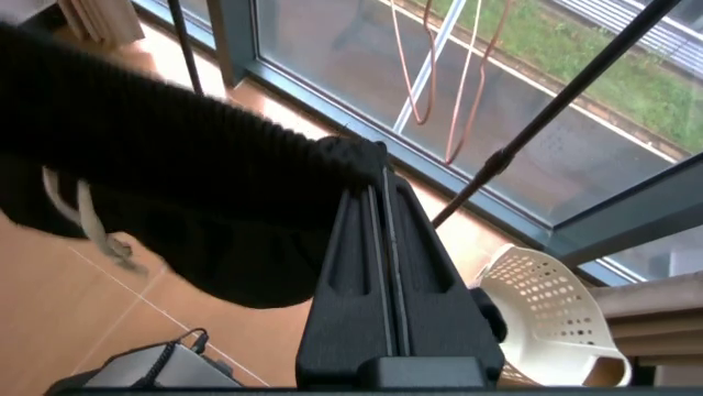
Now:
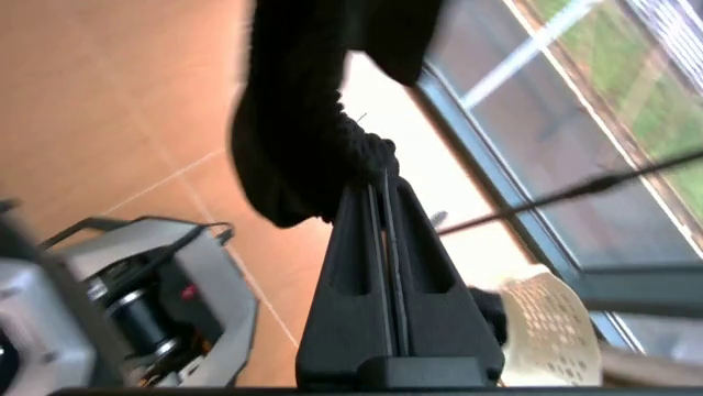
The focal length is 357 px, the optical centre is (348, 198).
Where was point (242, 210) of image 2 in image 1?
[211, 310]
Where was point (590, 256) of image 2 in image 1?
[557, 212]
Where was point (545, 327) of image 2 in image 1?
[542, 296]
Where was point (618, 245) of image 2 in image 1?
[572, 193]
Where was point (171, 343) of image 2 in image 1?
out of view
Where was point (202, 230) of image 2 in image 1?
[175, 346]
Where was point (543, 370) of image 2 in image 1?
[556, 340]
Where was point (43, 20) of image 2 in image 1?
out of view
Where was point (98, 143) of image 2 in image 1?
[49, 300]
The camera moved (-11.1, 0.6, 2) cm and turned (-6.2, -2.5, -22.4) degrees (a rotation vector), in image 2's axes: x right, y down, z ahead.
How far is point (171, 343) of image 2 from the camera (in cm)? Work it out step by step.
Match in image 1: out of view, so can't triangulate
Depth by eye ≈ 89.2 cm
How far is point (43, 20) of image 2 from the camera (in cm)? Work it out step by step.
Match in image 1: out of view, so can't triangulate
Depth by eye ≈ 117.8 cm
